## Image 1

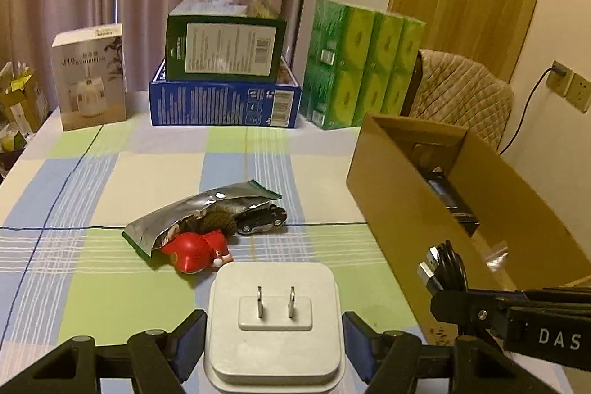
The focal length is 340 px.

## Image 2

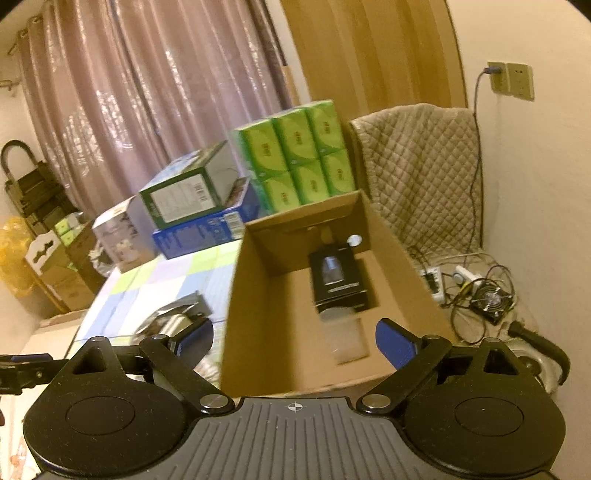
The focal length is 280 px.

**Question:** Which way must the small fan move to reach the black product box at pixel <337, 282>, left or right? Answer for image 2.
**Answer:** left

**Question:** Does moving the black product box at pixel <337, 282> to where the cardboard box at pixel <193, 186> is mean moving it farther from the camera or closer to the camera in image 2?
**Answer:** farther

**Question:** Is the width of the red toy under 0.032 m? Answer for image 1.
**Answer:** no

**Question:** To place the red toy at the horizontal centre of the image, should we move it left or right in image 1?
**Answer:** right

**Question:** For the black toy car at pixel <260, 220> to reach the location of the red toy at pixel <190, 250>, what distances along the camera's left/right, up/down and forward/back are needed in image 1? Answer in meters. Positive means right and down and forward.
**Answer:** -0.071, 0.035, -0.076

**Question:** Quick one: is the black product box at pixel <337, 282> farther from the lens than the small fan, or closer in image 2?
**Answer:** closer

